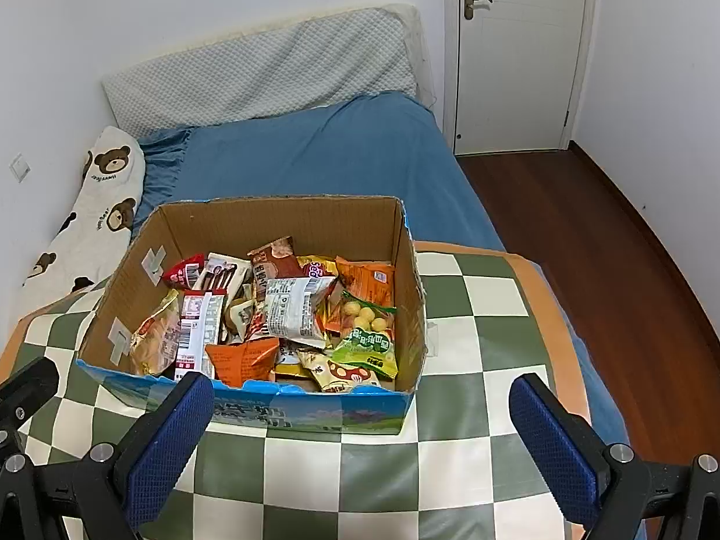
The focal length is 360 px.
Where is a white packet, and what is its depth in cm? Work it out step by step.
Position in the image: (296, 311)
Edges: (291, 340), (302, 277)
Size in pixels = √((302 - 291)² + (340 - 277)²) = 64 px
Physical size ≈ 6.7 cm
Depth = focal length · physical size / size in pixels = 360 · 6.7 / 64 = 37.7 cm
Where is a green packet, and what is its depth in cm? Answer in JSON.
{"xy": [369, 343], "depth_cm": 35.1}
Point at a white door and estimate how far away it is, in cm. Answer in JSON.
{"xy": [520, 11], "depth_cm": 131.6}
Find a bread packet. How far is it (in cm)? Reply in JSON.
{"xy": [156, 337], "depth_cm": 35.5}
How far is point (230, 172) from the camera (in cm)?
123.1
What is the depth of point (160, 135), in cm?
142.8
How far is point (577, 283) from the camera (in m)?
1.363
